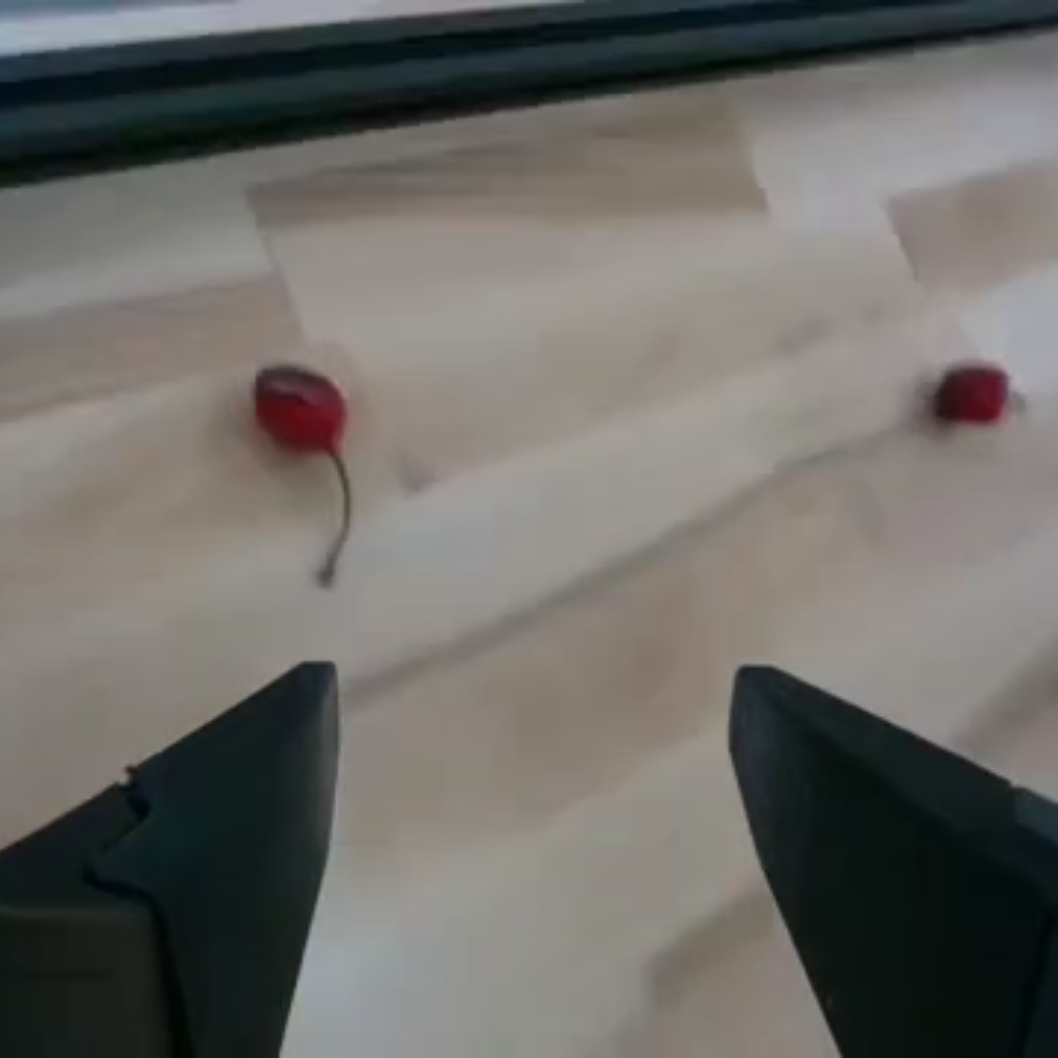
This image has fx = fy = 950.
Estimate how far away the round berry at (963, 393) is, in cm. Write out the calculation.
Real span: about 2.5 cm
Edge pixels: (933, 393), (1012, 393)
Span in the image = 1012 - 933 = 79 px
Depth = focal length * real span / span in the image = 950 * 2.5 / 79 = 30.1 cm
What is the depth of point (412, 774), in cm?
22.6
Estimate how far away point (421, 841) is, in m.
0.22
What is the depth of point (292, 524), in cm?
22.6
